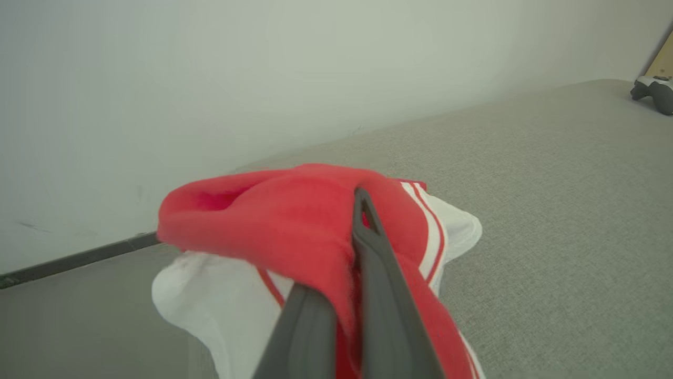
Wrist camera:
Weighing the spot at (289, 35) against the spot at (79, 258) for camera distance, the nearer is the spot at (289, 35).
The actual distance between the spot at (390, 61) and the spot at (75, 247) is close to 36.7 inches.
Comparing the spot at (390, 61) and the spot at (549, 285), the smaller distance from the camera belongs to the spot at (549, 285).
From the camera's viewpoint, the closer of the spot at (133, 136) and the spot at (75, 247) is the spot at (133, 136).
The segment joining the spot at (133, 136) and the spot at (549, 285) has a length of 29.2 inches.
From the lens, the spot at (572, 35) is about 27.6 inches away.
